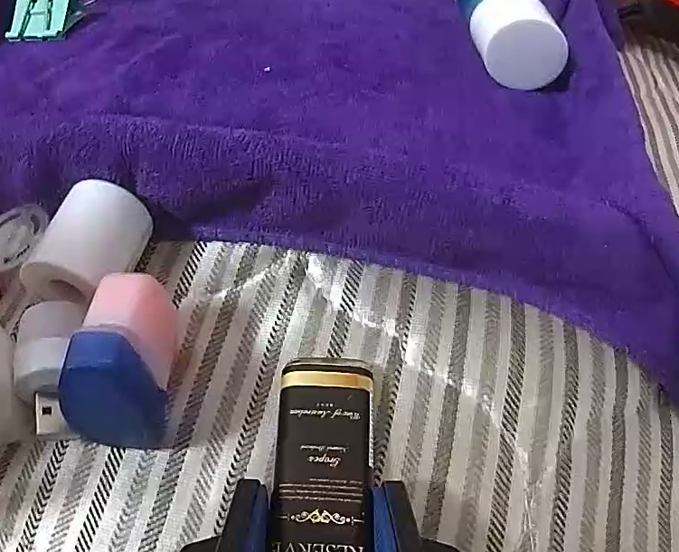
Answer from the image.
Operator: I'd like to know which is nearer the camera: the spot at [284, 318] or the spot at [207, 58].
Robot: The spot at [284, 318] is in front.
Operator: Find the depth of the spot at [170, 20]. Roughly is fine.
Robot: I'd say 250mm.
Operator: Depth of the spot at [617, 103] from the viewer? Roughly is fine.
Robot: Depth: 168mm.
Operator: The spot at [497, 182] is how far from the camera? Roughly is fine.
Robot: About 132mm.
